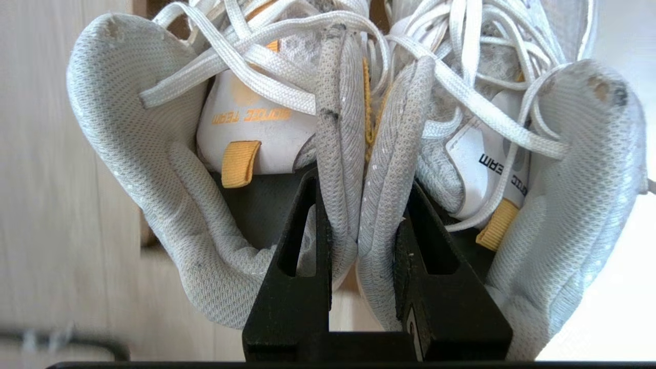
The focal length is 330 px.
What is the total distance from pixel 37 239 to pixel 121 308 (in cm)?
19.6

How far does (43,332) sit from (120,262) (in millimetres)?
257

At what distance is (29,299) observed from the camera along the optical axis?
0.616 meters

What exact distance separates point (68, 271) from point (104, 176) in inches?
8.31

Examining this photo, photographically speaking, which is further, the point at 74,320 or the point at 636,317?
the point at 74,320

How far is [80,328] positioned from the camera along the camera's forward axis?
0.608 meters

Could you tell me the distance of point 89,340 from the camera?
0.607 metres

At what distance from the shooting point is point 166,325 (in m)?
0.563

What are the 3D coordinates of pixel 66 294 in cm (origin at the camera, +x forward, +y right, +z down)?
(59.6, -48.1, 20.0)

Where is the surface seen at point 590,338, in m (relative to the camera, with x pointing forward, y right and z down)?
(0.421, 0.338, 0.199)

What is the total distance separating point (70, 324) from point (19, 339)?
0.444 feet

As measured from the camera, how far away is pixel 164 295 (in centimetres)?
55.1

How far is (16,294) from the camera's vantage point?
0.620 meters

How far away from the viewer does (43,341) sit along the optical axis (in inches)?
24.91

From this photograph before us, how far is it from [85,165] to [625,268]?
775mm

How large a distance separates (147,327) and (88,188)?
0.848ft

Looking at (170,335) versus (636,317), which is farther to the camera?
(170,335)

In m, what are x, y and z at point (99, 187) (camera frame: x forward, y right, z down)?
(0.529, -0.373, 0.003)

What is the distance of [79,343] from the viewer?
0.614 metres

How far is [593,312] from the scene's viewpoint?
41.5 cm
